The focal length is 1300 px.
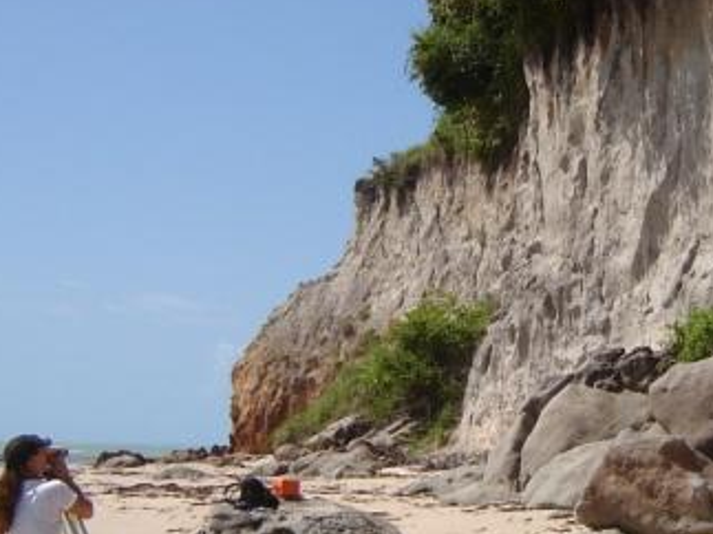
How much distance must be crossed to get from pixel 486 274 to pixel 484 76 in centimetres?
467

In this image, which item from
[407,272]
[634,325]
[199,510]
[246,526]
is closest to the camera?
[246,526]

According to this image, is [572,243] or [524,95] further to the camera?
[524,95]

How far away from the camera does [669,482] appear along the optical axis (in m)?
9.95

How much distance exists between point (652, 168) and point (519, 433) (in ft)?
25.1

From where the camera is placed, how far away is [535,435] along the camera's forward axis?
14.7 meters

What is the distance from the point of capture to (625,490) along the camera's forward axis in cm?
1006

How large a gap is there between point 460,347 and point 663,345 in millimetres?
9415

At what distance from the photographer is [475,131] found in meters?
30.7

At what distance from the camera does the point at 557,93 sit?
2487cm

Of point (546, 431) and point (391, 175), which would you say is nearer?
point (546, 431)

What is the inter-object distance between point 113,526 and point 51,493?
9261 mm

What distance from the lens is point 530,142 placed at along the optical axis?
26630 millimetres

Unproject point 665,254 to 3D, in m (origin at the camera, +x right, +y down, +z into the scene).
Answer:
(5.00, -0.19, 20.75)

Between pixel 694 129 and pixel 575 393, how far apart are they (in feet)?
25.1

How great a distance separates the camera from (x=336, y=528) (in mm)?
9843

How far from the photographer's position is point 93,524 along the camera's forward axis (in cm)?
1573

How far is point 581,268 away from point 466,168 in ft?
32.5

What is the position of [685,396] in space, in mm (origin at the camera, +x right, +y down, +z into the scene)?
(3189, 1256, 12423)

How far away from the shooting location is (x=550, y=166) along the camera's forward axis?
2502 centimetres

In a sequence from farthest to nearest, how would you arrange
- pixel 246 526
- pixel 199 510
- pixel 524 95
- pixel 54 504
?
pixel 524 95, pixel 199 510, pixel 246 526, pixel 54 504

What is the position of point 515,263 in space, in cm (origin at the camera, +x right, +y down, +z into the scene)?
(327, -7, 2660)

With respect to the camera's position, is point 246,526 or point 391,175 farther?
point 391,175
